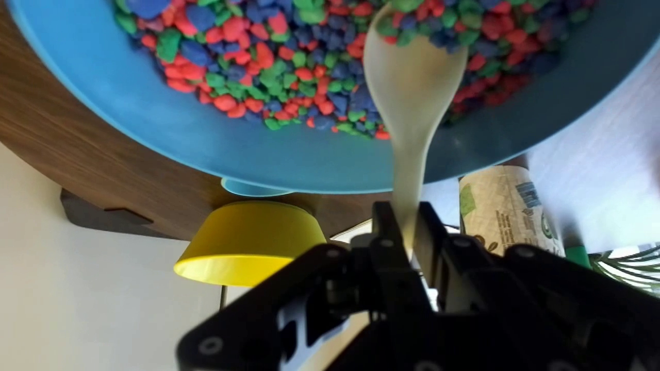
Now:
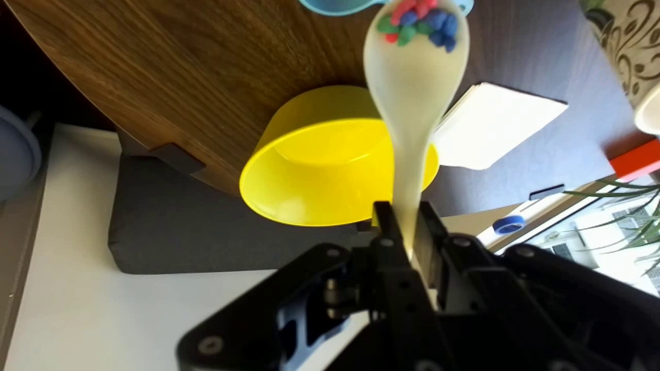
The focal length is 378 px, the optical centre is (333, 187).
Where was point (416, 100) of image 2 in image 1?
moved
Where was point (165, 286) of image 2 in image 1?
[113, 244]
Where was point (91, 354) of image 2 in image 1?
[28, 298]
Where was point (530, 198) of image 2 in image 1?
hidden
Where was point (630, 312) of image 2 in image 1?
on the gripper
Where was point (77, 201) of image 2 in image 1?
hidden
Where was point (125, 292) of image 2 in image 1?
[71, 243]
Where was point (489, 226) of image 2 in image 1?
hidden
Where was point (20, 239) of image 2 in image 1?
out of view
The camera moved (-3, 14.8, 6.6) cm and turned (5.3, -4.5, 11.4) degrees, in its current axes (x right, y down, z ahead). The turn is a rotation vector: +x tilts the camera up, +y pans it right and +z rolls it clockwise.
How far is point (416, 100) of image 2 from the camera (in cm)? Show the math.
Same point in image 1: it moved, so can't triangulate
Depth by eye ≈ 14.1 cm
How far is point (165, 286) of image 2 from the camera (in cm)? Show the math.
Same point in image 1: (113, 244)
Lens distortion: small
With the camera's turn undone = (113, 244) rotated by (-5.3, 4.5, -11.4) degrees = (165, 316)
Shift in y = 316 - 286 = 30 px
Pixels from centre = 316 - 187 = 129 px
Depth = (focal length * move down - pixels from centre * move ahead) / shift = (378 * 14.8 - 129 * 6.6) / 30 = (5594.4 - 851.4) / 30 = 4743 / 30 = 158.1 cm
